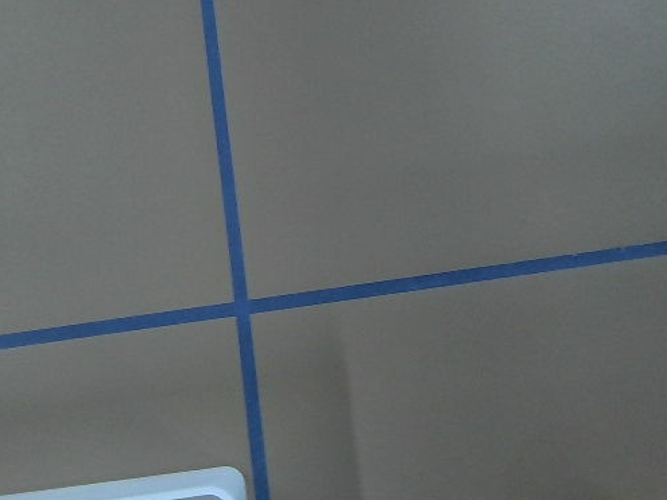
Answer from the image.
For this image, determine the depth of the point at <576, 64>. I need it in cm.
It's 46.5 centimeters away.
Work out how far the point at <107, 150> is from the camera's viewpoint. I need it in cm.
The camera is 44.8 centimeters from the point at <107, 150>.
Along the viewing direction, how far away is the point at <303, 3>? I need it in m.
Looks like 0.467 meters.
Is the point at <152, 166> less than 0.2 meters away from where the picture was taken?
nope
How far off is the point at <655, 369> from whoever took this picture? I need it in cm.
43.5 centimeters from the camera.
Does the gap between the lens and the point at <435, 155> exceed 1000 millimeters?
nope
